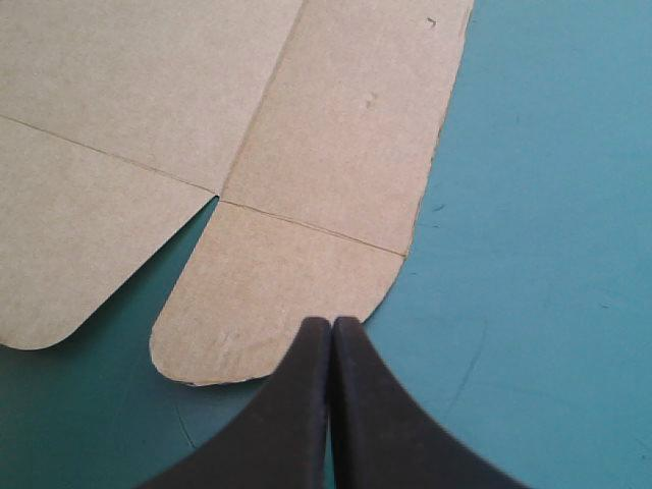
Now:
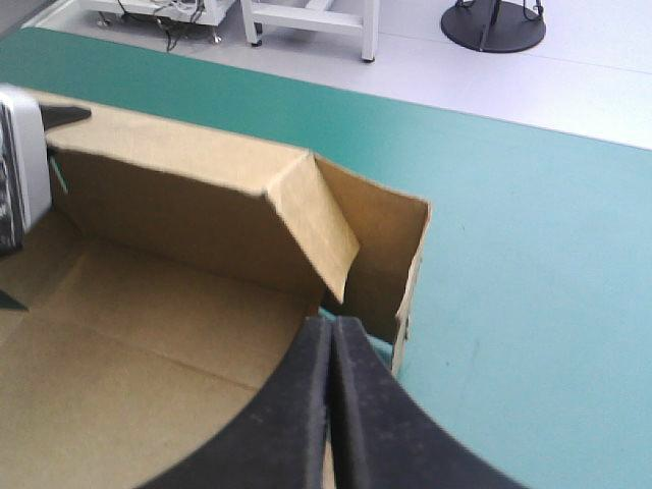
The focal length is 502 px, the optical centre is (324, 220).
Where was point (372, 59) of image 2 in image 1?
out of view
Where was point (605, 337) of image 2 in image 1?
out of view
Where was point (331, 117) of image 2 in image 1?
out of view
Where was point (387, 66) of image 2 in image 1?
out of view
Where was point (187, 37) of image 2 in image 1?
out of view
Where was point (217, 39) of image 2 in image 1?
out of view
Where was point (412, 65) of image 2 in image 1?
out of view
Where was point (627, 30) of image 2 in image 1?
out of view
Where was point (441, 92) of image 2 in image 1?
out of view
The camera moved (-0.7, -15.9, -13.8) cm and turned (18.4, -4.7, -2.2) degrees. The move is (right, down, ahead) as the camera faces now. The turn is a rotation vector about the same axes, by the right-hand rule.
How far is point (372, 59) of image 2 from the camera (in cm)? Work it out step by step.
In image 1: out of view, so can't triangulate
Depth by eye ≈ 208.4 cm
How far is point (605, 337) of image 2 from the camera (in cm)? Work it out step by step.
In image 1: out of view, so can't triangulate
Depth by eye ≈ 48.8 cm
